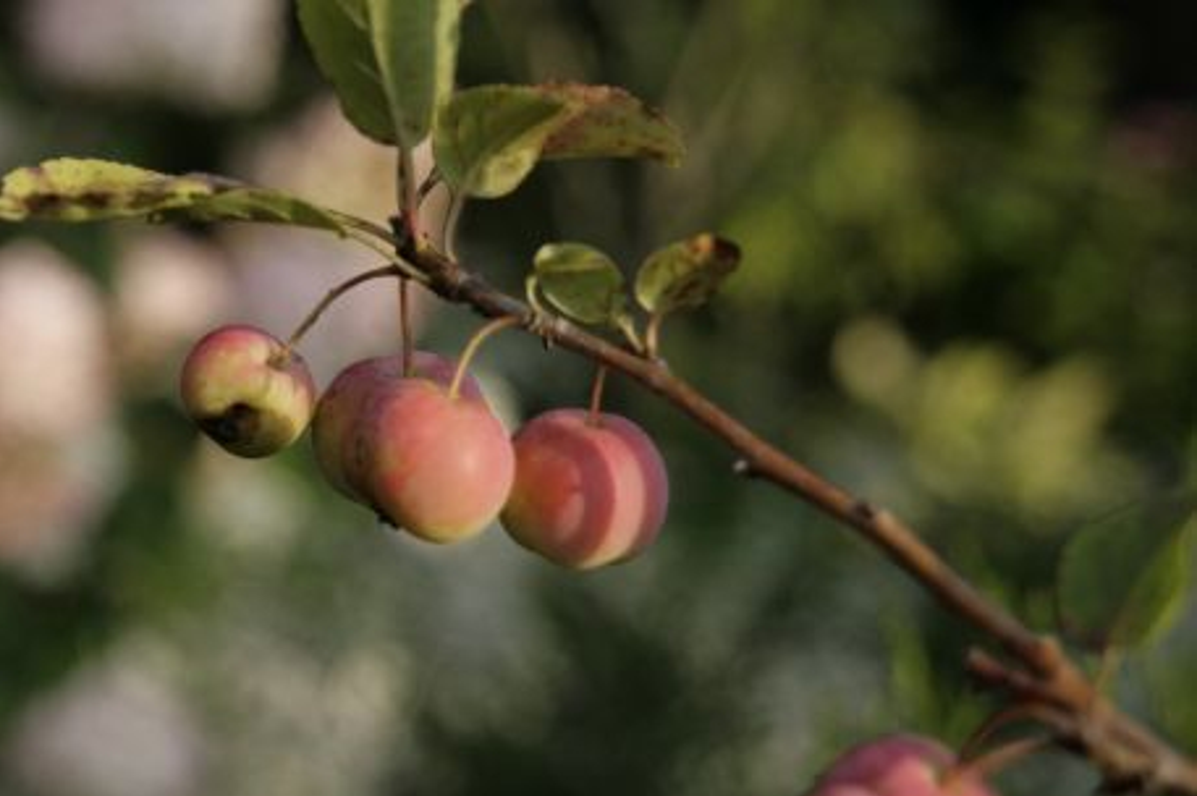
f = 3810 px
Prompt: What's the depth to the green leaf at pixel [142, 197]?
Response: 53.9 cm

Prompt: How long is the cluster of small apples at pixel [433, 446] in actual size?
Response: 7.5 cm

